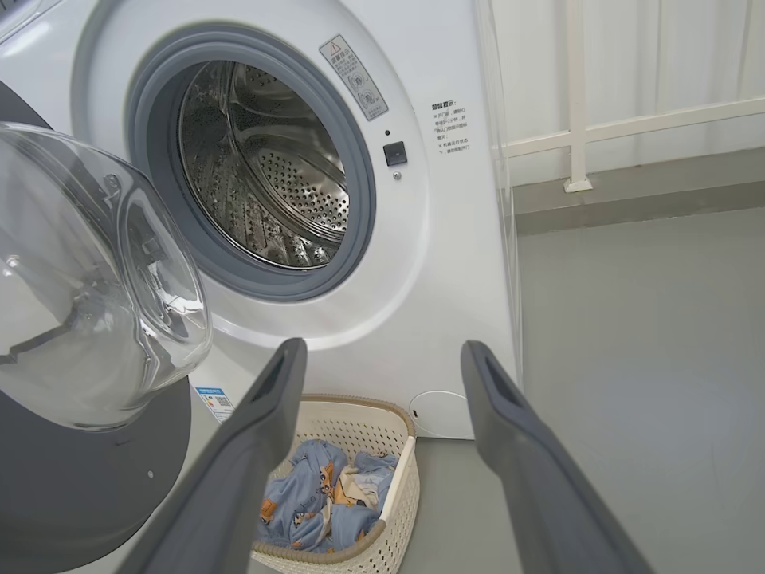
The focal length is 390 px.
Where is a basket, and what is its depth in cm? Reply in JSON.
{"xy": [366, 425], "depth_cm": 57.8}
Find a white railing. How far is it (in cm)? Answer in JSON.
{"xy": [582, 134], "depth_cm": 99.7}
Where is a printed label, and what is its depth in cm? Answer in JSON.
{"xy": [448, 112], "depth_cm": 34.3}
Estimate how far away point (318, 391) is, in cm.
62.0
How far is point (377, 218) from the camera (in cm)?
44.3
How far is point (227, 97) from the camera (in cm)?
70.3
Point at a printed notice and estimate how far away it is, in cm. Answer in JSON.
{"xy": [338, 53], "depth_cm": 35.6}
